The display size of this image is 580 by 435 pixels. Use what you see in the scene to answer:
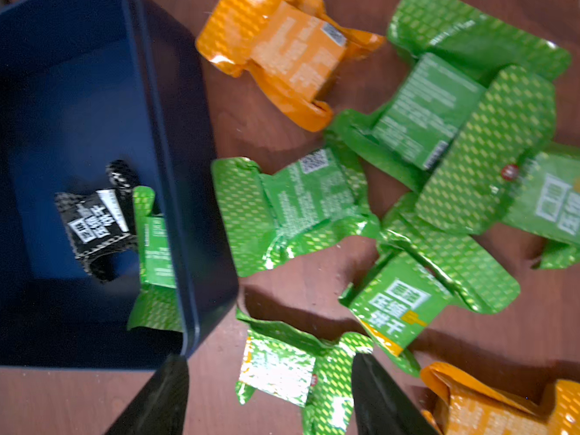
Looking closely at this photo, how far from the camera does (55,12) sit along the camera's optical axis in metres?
0.147

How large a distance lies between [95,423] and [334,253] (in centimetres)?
24.8

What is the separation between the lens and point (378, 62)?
0.154 meters

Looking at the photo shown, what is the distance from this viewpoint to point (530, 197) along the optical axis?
0.403 feet

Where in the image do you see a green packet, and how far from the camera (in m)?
(287,376), 0.170 m

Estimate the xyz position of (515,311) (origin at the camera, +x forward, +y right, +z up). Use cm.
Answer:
(15.6, 11.4, -4.5)

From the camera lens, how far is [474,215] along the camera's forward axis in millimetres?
137

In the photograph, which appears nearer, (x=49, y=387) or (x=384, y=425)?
(x=384, y=425)

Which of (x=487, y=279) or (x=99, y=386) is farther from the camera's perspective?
(x=99, y=386)

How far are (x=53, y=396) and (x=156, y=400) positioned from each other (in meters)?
0.276

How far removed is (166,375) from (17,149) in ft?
0.810

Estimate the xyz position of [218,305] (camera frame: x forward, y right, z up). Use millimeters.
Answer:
(162, -40, -45)

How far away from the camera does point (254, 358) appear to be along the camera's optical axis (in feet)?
0.566

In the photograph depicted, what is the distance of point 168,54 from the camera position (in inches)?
5.61

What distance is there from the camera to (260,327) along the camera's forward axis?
0.580 ft

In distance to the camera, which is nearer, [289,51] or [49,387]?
[289,51]

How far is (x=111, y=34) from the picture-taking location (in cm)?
17.7

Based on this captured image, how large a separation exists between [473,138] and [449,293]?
67mm
